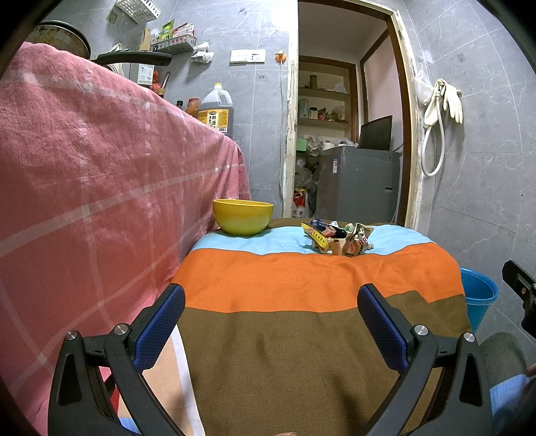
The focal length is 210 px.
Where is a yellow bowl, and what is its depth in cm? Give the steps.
Pixel: (237, 217)
Edge pixels: (214, 216), (270, 219)
Size in the image = √((270 - 214)² + (219 - 216)²) = 56 px
Actual size ≈ 11.8 cm
Depth = focal length · actual size / size in the image = 210 · 11.8 / 56 = 44.2 cm
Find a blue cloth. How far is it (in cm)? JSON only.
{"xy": [388, 239], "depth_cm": 40.8}
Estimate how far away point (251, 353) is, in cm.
14.8
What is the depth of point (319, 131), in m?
2.052
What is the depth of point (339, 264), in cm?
28.8
